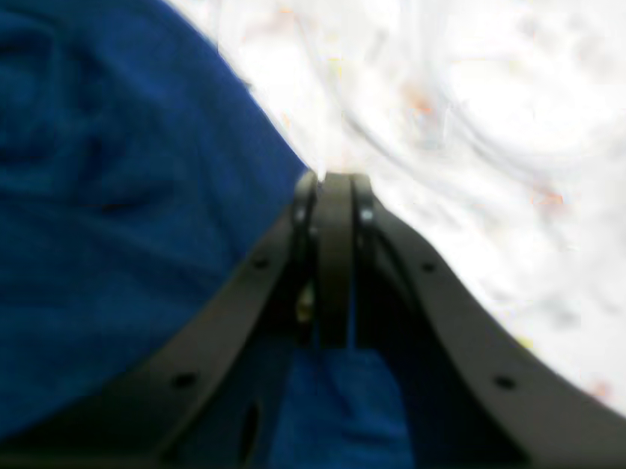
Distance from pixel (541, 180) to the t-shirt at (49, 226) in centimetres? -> 18.8 cm
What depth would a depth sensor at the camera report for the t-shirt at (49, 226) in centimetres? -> 15.6 cm
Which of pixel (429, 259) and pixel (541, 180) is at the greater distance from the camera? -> pixel (541, 180)
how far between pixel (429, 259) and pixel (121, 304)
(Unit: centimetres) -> 12.4 cm
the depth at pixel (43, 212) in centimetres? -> 15.5 cm
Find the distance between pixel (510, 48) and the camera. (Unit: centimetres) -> 15.4 cm
